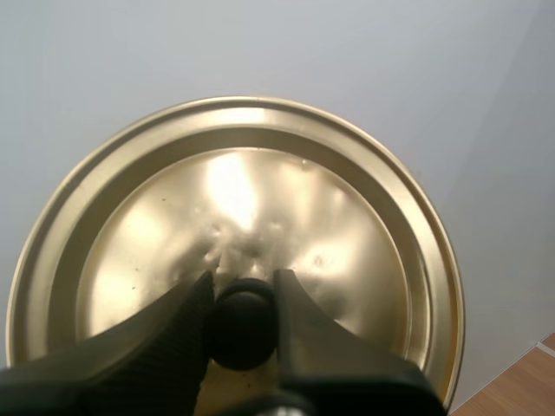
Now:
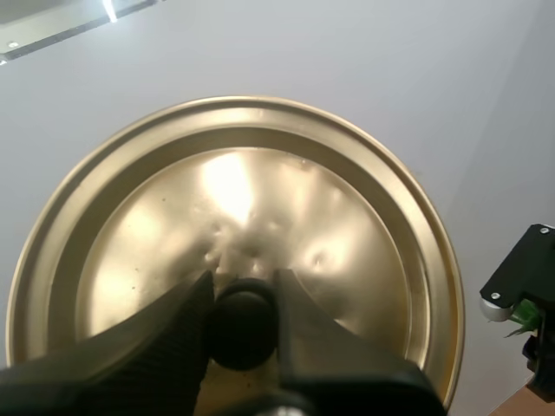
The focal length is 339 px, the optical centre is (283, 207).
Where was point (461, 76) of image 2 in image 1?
[470, 46]
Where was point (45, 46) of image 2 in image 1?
out of view
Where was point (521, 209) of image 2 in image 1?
[524, 189]
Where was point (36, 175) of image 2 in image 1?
[3, 143]
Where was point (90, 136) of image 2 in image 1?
[65, 100]
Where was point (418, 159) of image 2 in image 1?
[422, 135]
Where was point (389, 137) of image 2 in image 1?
[393, 110]
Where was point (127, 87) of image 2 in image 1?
[105, 46]
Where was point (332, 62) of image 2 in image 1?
[334, 26]
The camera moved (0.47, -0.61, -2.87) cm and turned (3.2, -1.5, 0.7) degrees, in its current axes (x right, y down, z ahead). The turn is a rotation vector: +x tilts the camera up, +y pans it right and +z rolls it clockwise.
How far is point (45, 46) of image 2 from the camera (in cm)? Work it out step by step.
Same point in image 1: out of view, so can't triangulate
Depth ≈ 36.0 cm
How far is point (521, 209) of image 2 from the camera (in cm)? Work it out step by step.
Same point in image 1: (524, 189)
Lens distortion: small
Corrected for the turn = (524, 189) rotated by (-3.2, 1.5, -0.7) degrees = (537, 205)
Parallax in x = 537 − 521 = 16 px
Pixels from centre = 537 − 283 = 254 px
Depth = (focal length × move right − pixels from centre × move ahead) ÷ parallax = (339 × 0.47 − 254 × (-2.87)) ÷ 16 = (159.33 − (-728.98)) ÷ 16 = 888.31 ÷ 16 = 55.5 cm
